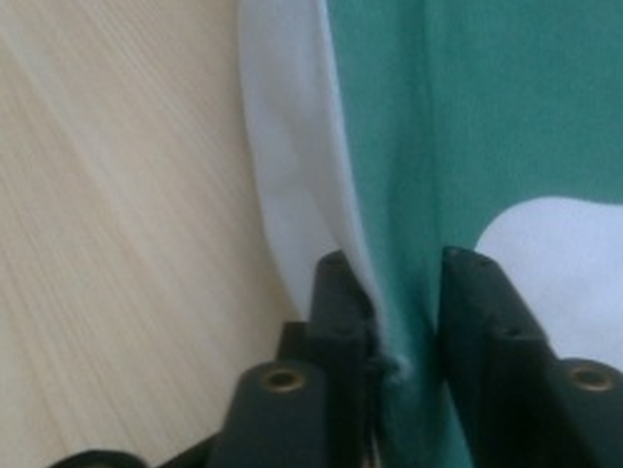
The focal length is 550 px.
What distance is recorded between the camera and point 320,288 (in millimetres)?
93

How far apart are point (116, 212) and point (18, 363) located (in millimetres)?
48

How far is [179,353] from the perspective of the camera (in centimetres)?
14.6

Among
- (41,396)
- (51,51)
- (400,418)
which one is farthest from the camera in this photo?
(51,51)

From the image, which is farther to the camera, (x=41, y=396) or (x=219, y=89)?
(x=219, y=89)

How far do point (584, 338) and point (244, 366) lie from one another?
99 millimetres

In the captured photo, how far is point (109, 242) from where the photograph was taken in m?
0.16

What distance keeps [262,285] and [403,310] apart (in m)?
0.07

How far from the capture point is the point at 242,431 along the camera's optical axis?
0.06 m

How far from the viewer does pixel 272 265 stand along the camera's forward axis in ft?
0.54

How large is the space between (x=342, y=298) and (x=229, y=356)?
0.07m

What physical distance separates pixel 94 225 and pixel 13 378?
0.151ft

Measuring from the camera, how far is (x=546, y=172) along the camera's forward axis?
0.18 m

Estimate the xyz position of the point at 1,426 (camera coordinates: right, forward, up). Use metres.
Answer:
(-0.072, 0.130, -0.045)

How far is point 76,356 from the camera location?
0.464ft

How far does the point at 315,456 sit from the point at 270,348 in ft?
0.31

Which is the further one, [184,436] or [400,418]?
[184,436]

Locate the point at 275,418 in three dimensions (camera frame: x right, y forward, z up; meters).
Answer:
(-0.004, 0.064, -0.022)

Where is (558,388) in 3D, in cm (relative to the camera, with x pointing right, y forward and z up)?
(3.1, 6.5, -1.9)

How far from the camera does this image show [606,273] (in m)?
0.17

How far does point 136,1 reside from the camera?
0.21 meters

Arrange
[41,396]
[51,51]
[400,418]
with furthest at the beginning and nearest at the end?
[51,51], [41,396], [400,418]
